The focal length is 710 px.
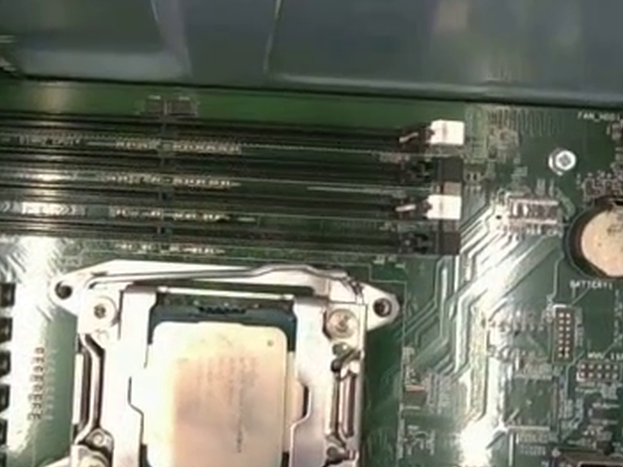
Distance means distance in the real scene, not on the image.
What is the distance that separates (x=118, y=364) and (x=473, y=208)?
114mm

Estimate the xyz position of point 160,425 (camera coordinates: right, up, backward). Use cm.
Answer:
(-4.3, -5.4, -19.5)

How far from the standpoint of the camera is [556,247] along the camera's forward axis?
220mm

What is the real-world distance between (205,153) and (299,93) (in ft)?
0.109

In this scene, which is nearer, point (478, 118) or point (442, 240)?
point (442, 240)

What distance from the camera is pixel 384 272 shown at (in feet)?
0.698

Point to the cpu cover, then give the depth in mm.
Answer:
(336, 386), 204 mm

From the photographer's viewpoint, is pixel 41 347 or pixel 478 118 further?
pixel 478 118

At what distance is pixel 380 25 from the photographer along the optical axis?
0.533 feet

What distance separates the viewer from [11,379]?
0.647ft

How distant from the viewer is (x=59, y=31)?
0.580 ft

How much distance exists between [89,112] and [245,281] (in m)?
0.068

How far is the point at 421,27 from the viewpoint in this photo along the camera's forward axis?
0.163 metres

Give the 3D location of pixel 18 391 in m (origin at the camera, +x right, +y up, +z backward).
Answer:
(-0.086, -0.046, -0.197)

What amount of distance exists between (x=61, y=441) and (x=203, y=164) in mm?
91

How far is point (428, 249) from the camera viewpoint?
0.204 metres

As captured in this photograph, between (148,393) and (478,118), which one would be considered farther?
(478,118)

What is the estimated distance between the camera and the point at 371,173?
0.210 m
